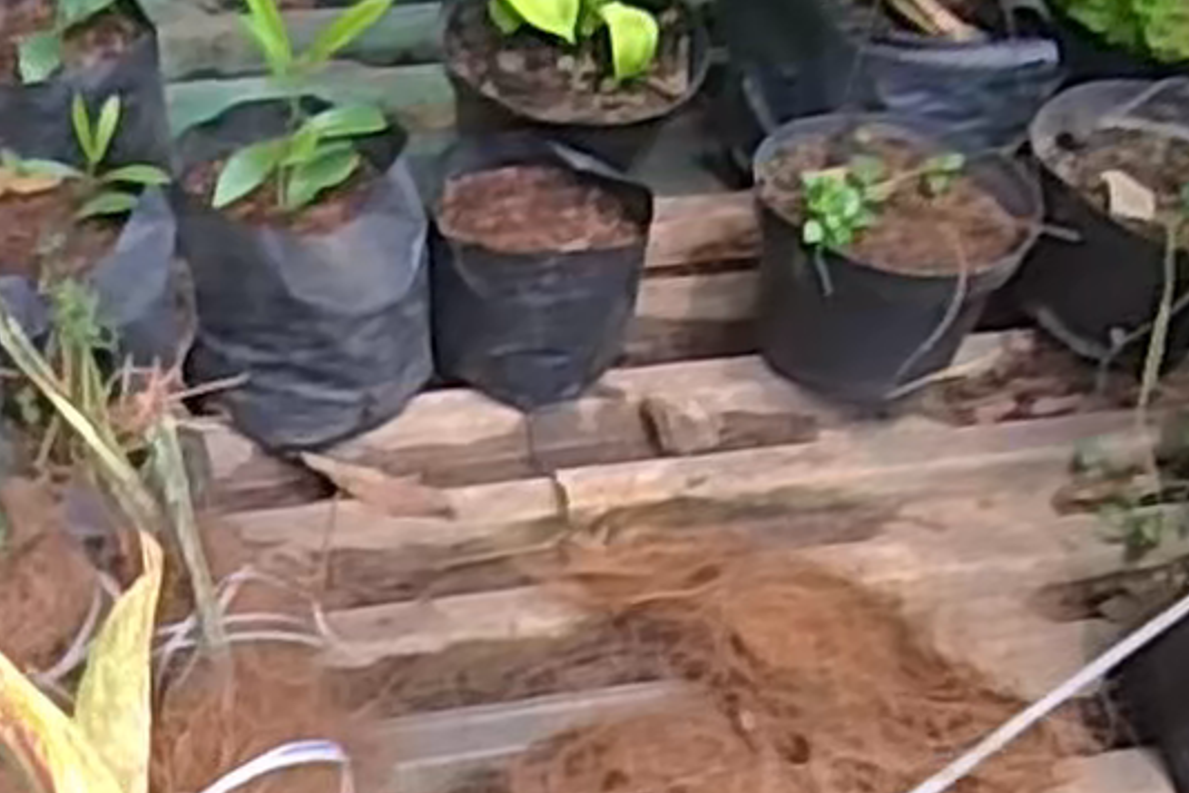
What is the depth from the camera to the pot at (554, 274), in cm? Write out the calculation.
Opposite edges: (525, 136), (525, 414)
True size parallel to the image plane ≈ 17.3 cm
Size in pixels = 414 - 136 = 278 px
Focal length ≈ 1720 px
Distance = focal length * true size / size in pixels = 1720 * 17.3 / 278 = 107.0 cm
